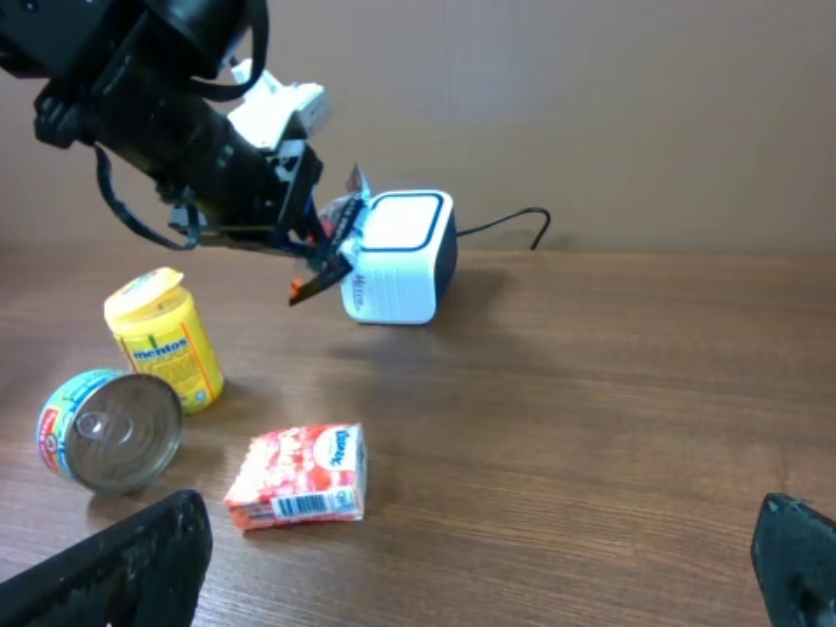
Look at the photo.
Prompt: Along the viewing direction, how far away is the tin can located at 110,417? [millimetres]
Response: 337

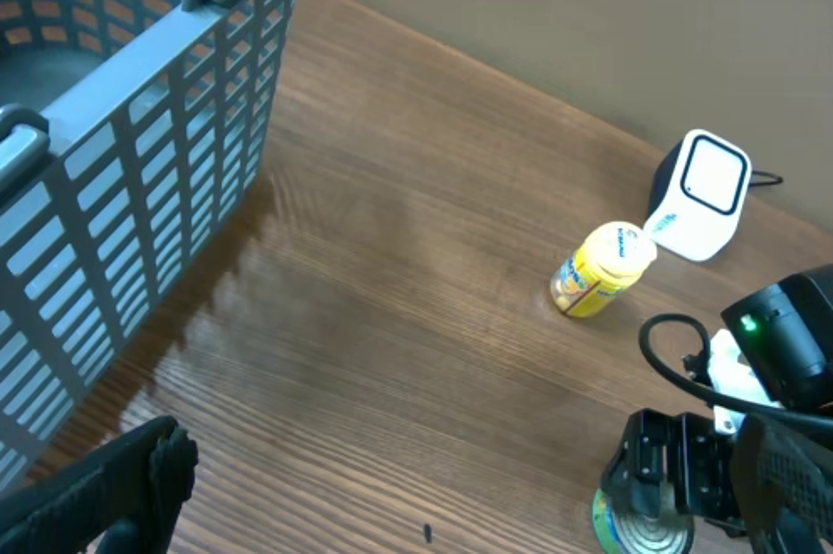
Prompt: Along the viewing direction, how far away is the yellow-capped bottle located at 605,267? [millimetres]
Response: 462

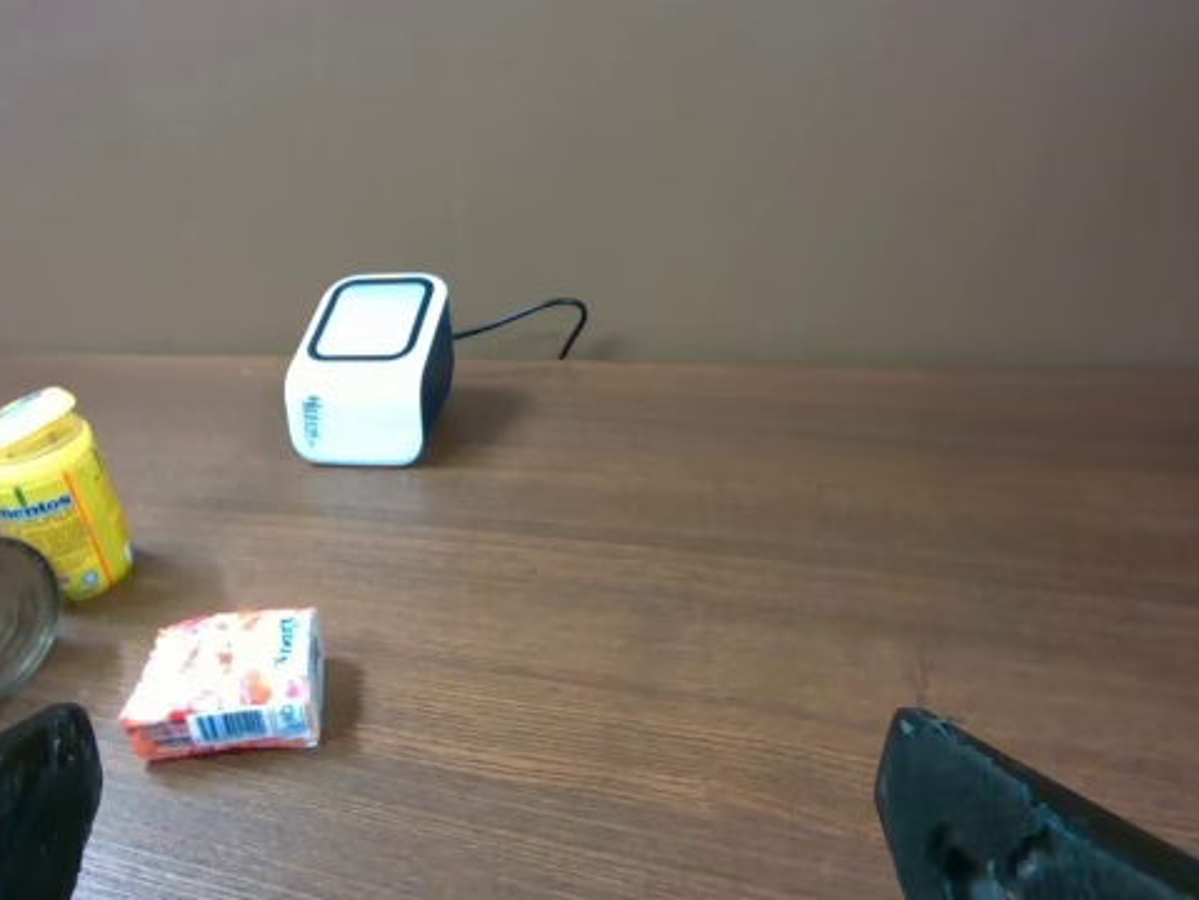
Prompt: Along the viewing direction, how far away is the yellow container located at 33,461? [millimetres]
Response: 381

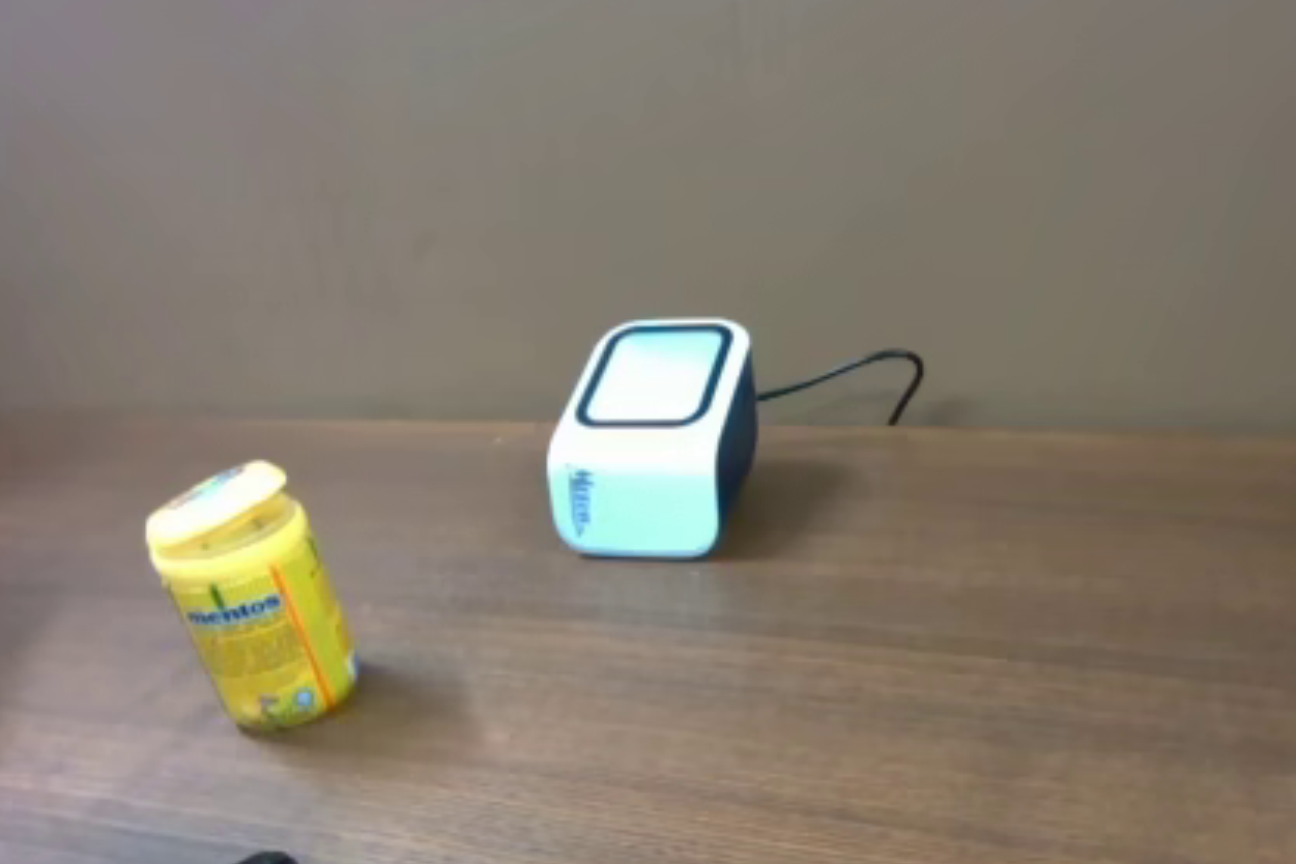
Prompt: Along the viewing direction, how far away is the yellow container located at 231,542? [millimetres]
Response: 383

